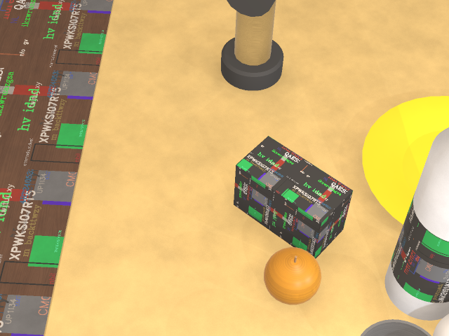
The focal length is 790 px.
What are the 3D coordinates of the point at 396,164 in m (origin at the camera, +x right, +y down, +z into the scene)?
(0.222, -0.005, 1.021)

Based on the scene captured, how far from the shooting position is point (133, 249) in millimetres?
937

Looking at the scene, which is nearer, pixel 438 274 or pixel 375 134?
pixel 438 274

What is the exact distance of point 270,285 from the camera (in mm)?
868

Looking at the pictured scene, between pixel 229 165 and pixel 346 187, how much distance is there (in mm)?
180

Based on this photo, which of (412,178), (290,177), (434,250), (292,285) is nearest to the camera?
(434,250)

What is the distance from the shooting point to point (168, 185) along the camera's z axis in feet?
3.274

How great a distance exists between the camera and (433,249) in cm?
78.8

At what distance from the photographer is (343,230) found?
96.2 centimetres

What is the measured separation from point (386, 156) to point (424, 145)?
2.40 inches

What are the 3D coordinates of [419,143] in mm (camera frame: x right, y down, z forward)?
(259, -32, 1048)

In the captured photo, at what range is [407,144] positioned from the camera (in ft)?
3.431

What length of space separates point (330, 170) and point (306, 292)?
214 millimetres

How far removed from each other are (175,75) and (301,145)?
0.214 metres

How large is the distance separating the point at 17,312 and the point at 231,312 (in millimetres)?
1011

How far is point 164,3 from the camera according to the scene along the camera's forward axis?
122.0cm

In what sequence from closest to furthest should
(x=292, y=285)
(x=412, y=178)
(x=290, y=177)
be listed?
(x=292, y=285) → (x=290, y=177) → (x=412, y=178)

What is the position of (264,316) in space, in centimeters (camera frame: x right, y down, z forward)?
(4.5, 16.7, 88.5)

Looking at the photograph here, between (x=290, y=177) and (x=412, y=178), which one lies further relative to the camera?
(x=412, y=178)

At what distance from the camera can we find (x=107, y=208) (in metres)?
0.973

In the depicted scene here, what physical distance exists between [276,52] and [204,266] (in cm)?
34.5

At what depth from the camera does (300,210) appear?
2.901ft

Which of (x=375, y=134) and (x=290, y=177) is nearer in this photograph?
(x=290, y=177)
